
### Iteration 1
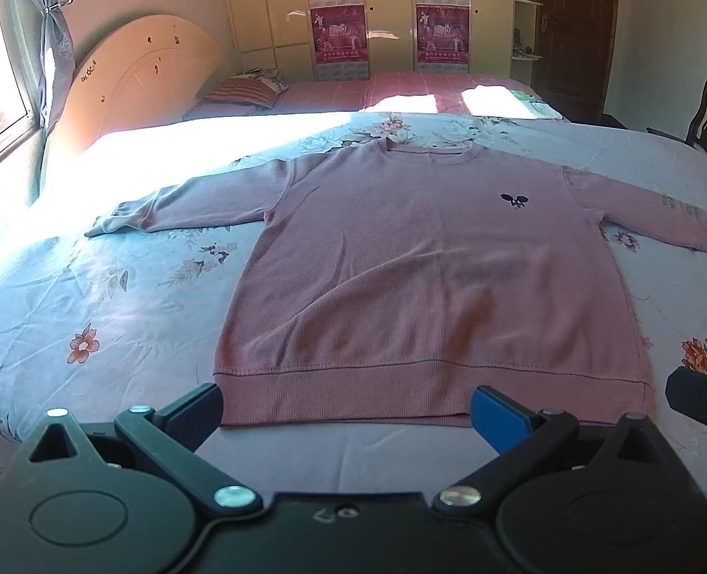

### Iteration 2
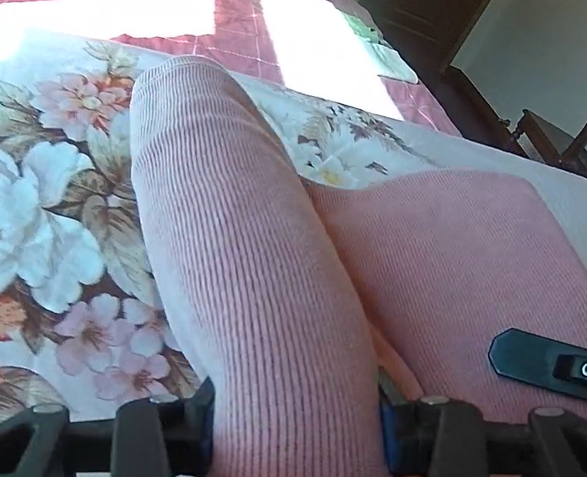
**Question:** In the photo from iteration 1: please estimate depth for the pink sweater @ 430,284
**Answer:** 0.432 meters

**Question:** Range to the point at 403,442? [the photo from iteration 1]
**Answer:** 0.303 meters


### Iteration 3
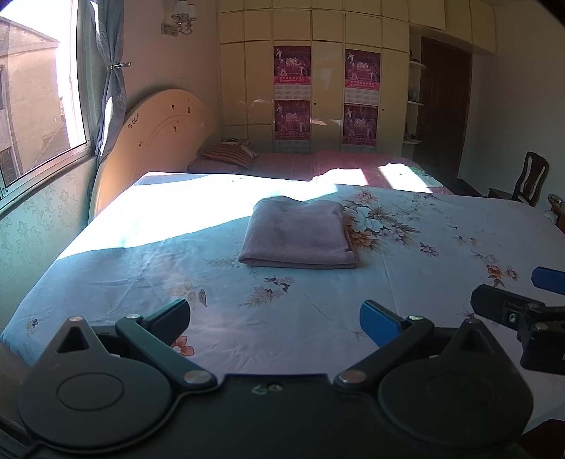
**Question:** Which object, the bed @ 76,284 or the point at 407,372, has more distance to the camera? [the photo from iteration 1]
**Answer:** the bed @ 76,284

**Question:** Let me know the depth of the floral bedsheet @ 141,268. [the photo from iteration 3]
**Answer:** 0.519 meters

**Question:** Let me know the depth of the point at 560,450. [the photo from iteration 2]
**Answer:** 0.075 meters

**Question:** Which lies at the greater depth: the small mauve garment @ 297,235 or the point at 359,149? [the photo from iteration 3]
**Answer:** the point at 359,149

